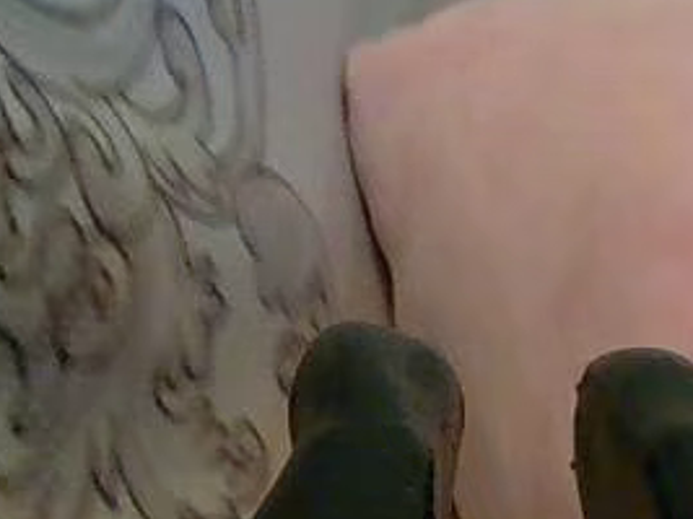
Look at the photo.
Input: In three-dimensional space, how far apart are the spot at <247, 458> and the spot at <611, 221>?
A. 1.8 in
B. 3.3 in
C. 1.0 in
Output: B
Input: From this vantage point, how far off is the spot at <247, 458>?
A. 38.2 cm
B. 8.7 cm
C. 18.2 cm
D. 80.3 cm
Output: C
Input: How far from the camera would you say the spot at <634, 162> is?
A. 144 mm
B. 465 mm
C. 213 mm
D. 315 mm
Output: C
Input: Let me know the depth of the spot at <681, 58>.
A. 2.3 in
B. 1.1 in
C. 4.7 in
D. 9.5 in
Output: D
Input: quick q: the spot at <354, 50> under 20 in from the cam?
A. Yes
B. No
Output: A
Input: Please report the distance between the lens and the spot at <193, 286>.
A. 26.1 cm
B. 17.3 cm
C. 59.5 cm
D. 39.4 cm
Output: B
